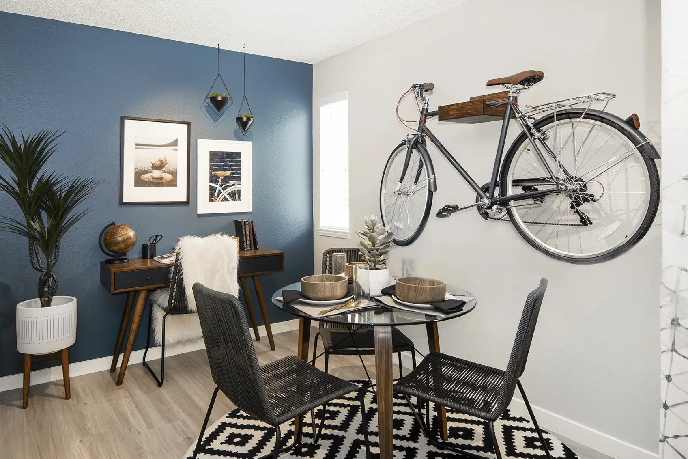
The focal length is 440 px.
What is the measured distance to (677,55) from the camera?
5.04ft

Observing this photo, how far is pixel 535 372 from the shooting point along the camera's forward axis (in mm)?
2439

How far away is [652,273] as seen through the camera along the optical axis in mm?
1952

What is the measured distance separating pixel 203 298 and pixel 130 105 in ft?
7.35

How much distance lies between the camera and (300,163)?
4176 millimetres

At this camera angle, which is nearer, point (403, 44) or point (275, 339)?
point (403, 44)

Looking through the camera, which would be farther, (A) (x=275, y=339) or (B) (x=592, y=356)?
(A) (x=275, y=339)

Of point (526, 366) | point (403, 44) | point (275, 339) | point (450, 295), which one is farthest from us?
point (275, 339)

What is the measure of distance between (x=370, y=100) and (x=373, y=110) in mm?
97

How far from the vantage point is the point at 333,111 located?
13.3ft

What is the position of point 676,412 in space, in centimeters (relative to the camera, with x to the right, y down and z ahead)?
(121, 67, 159)

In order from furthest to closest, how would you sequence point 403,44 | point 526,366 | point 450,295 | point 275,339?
point 275,339, point 403,44, point 526,366, point 450,295

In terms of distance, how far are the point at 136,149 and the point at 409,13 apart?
220 cm

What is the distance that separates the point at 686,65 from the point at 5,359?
3.97 meters

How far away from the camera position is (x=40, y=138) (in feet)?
9.44

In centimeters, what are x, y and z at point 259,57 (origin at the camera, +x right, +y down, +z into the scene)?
(-75, -152, 386)

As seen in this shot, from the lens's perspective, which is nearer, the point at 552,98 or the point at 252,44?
the point at 552,98

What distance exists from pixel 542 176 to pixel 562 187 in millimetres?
228

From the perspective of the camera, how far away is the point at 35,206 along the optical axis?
2.65m

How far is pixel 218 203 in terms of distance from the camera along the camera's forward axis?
12.2 feet

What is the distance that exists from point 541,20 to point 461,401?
6.48 feet

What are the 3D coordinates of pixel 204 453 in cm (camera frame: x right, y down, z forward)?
(-69, 110, 215)

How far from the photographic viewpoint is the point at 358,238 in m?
3.68
